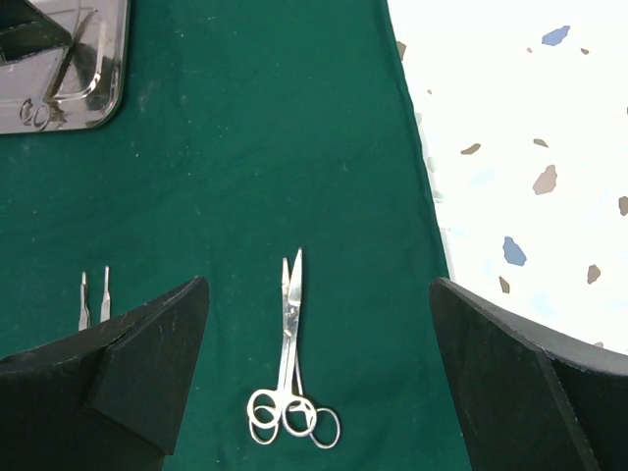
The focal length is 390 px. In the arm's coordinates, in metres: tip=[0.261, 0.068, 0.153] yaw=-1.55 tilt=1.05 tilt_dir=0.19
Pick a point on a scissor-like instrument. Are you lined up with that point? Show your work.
Scissor-like instrument: pixel (287, 402)
Spot straight below the gripper: (373, 293)
Offset right in the picture ≈ -0.066 m
Offset up in the picture ≈ -0.082 m
Picture right, in the arm's axes = (cos(yaw), sin(yaw)) = (cos(-1.55), sin(-1.55)) = (0.021, -1.000)
Picture up, in the arm's axes = (-sin(yaw), cos(yaw)) = (1.000, 0.021)
Move = offset right × picture right + offset up × picture up = -0.066 × (0.021, -1.000) + (-0.082) × (1.000, 0.021) = (-0.083, 0.064) m
New position = tip + move = (0.261, 0.068) + (-0.083, 0.064) = (0.178, 0.132) m
Distance to move = √((-0.083)² + 0.064²) = 0.105 m
Lined up (within 0.02 m)? 0.105 ≥ 0.02, so no
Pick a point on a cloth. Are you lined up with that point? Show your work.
Cloth: pixel (260, 141)
Spot straight below the gripper: (373, 293)
Offset right in the picture ≈ -0.089 m
Offset up in the picture ≈ 0.122 m
Picture right, in the arm's axes = (cos(yaw), sin(yaw)) = (cos(-1.55), sin(-1.55)) = (0.021, -1.000)
Picture up, in the arm's axes = (-sin(yaw), cos(yaw)) = (1.000, 0.021)
Move = offset right × picture right + offset up × picture up = -0.089 × (0.021, -1.000) + 0.122 × (1.000, 0.021) = (0.120, 0.092) m
New position = tip + move = (0.261, 0.068) + (0.120, 0.092) = (0.381, 0.160) m
Distance to move = √(0.120² + 0.092²) = 0.151 m
Lined up (within 0.02 m)? 0.151 ≥ 0.02, so no
